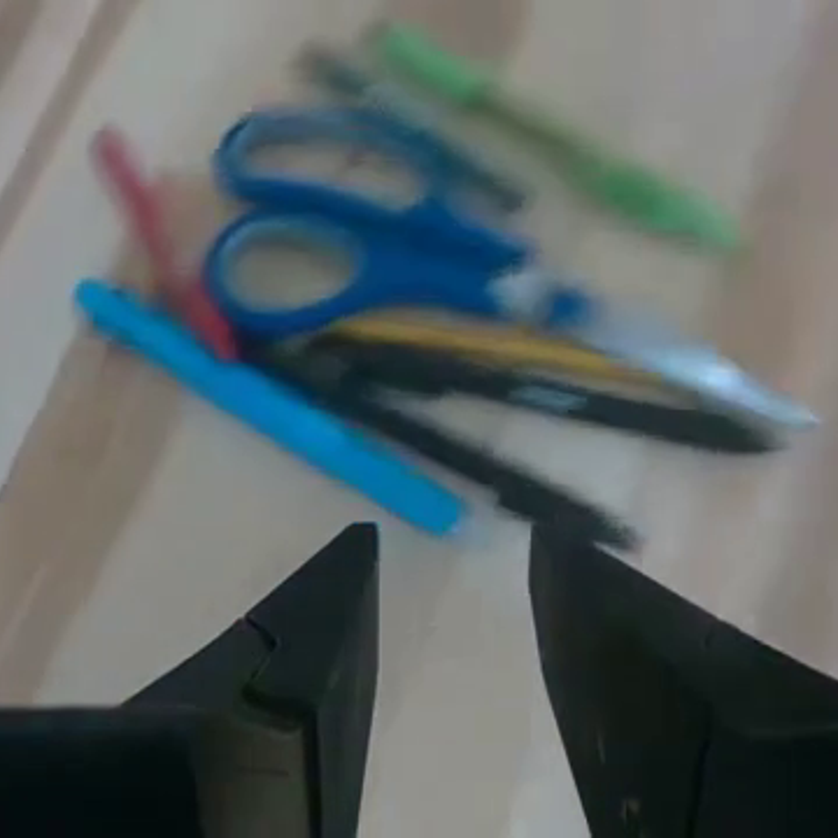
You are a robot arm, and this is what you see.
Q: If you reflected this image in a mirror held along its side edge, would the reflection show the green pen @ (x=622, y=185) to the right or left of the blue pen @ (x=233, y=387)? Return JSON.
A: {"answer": "left"}
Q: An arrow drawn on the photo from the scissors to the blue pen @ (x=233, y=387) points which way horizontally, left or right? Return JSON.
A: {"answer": "left"}
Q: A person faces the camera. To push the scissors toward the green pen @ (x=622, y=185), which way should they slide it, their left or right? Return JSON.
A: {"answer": "left"}
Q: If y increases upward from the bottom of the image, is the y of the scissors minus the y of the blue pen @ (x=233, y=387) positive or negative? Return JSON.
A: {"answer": "positive"}
